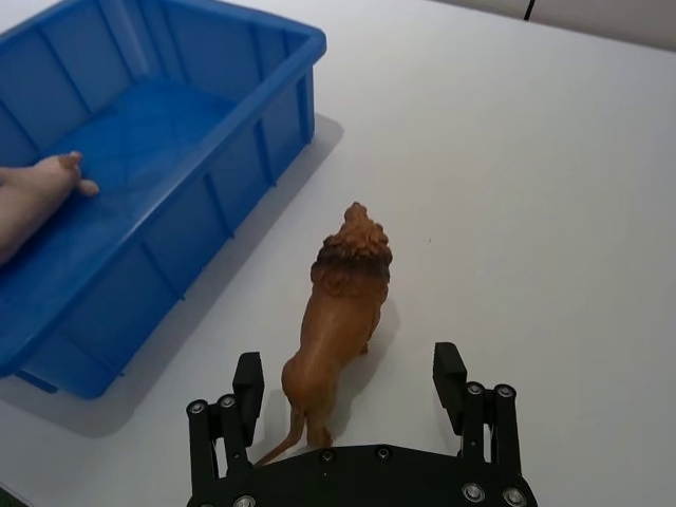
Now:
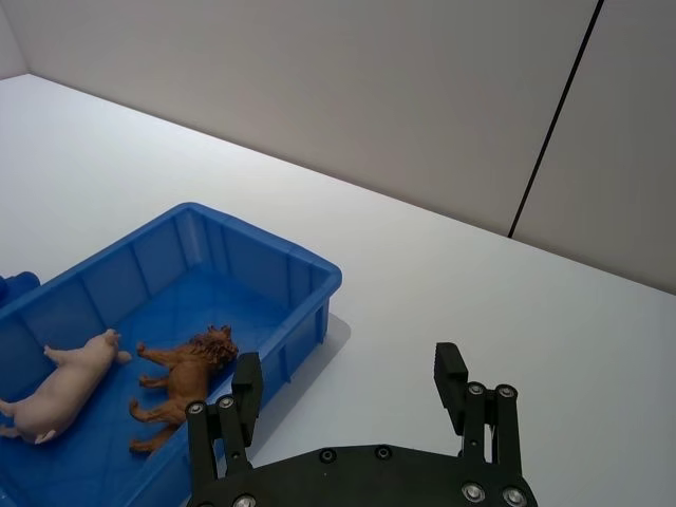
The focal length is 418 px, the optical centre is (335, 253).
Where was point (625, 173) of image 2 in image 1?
out of view
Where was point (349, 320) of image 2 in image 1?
[340, 120]
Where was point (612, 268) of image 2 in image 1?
[653, 42]
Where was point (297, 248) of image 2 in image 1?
[263, 16]
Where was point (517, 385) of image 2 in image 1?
[545, 169]
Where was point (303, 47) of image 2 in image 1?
out of view
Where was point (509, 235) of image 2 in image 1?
[525, 16]
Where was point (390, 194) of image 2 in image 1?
out of view
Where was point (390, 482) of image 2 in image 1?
on the gripper
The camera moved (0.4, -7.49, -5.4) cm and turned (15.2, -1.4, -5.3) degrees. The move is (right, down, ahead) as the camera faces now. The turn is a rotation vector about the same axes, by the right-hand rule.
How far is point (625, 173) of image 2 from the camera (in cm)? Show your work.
Same point in image 1: out of view, so can't triangulate
Estimated depth ~ 38.9 cm
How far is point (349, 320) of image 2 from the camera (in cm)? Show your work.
Same point in image 1: (340, 120)
Lens distortion: small
Corrected for the turn = (340, 120) rotated by (-15.2, 1.4, 5.3) degrees = (357, 236)
Disparity in y = 236 - 320 = -84 px
Pixels from centre = 236 - 253 = -17 px
Depth = (focal length * move down - pixels from centre * move ahead) / disparity = (418 * (-7.49) - (-17) * (-5.4)) / (-84) = (-3130.82 - 91.8) / (-84) = -3222.62 / (-84) = 38.4 cm
